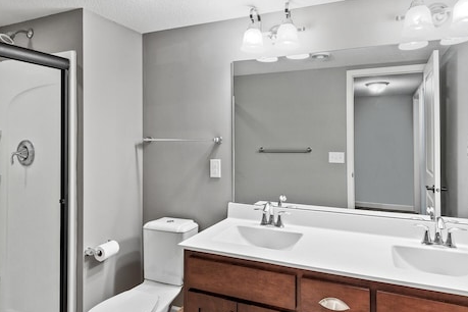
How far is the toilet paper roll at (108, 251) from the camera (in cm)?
209.0
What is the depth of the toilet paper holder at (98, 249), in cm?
207.4
